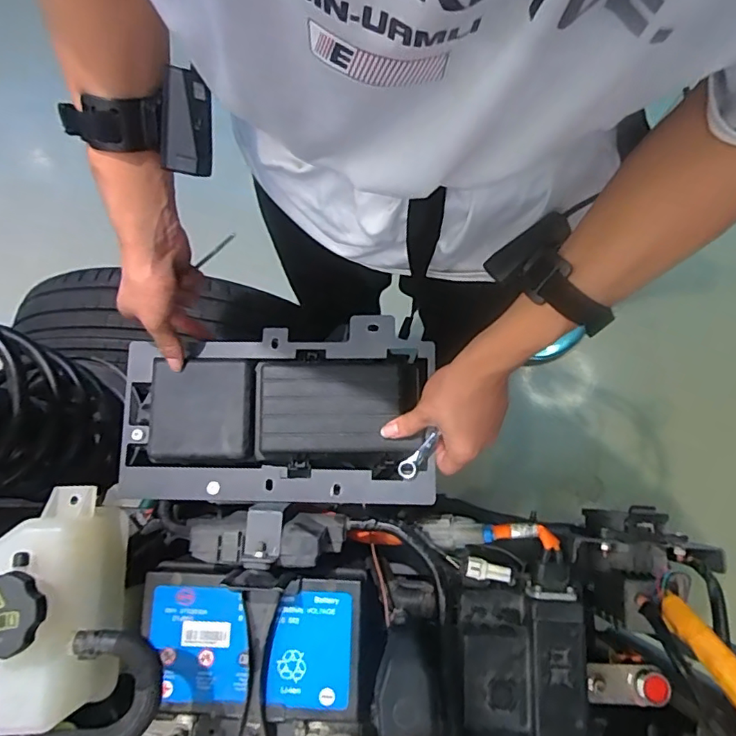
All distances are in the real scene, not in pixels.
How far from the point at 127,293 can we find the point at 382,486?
28.3cm

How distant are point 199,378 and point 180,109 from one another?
0.771ft

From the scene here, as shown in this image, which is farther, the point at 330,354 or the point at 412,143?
the point at 330,354

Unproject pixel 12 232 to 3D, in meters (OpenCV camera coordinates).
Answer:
(-0.995, -0.379, 1.478)

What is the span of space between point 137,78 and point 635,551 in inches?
23.46

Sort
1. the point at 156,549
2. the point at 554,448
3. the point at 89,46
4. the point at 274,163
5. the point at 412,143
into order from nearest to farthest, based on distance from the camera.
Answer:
1. the point at 412,143
2. the point at 89,46
3. the point at 274,163
4. the point at 156,549
5. the point at 554,448

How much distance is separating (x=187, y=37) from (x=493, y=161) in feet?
0.67

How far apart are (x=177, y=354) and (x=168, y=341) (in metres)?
0.02

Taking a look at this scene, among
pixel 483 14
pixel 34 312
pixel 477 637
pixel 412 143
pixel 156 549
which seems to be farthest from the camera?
pixel 34 312

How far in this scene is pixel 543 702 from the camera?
467mm

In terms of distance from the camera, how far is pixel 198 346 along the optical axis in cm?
52.3

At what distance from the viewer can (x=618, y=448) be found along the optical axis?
129.0 cm

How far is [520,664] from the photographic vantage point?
48.2cm

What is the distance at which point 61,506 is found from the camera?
42.2cm

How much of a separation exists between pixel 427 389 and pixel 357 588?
0.19 metres

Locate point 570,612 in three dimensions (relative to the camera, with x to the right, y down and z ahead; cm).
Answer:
(18.5, 22.3, 48.2)

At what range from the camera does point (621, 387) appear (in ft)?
4.36

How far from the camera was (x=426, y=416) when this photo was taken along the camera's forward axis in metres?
0.46

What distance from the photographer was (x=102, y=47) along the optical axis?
0.35 metres

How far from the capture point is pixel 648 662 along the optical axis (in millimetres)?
520

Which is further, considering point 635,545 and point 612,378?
point 612,378

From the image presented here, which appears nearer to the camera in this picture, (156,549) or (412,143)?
(412,143)

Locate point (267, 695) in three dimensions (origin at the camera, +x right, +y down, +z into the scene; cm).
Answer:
(-8.6, 28.1, 45.4)
